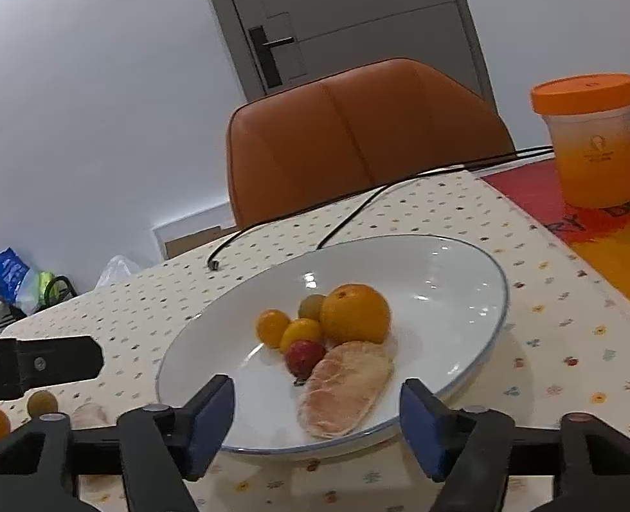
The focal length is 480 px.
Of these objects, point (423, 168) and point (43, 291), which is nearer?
point (423, 168)

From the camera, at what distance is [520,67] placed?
1.358 meters

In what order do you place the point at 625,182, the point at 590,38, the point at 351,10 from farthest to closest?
1. the point at 351,10
2. the point at 590,38
3. the point at 625,182

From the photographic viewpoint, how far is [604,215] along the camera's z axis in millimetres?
353

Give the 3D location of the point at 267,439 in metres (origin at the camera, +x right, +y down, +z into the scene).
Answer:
(-0.025, 0.095, 0.236)

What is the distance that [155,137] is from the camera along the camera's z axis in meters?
1.718

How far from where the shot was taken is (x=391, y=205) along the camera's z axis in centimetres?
52.3

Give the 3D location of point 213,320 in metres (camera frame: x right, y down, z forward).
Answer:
(-0.071, 0.044, 0.326)

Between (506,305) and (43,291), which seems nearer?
(506,305)

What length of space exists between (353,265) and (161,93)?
1.570 m

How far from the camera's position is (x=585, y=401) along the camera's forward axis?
0.191 meters

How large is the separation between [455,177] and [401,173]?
0.221 m

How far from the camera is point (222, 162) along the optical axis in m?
1.759

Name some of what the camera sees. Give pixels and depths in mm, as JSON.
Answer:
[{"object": "green fruit", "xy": [309, 305], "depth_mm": 314}, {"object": "peeled pomelo segment", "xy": [345, 390], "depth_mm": 232}, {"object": "small red fruit", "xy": [305, 356], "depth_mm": 265}, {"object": "orange-lidded cup", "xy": [587, 139], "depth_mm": 344}, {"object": "white plate", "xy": [461, 284], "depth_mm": 278}]

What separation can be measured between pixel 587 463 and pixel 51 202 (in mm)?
2083

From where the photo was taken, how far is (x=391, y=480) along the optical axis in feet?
0.636

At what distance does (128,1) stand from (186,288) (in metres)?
1.531

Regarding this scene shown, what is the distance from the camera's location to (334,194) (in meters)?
0.735
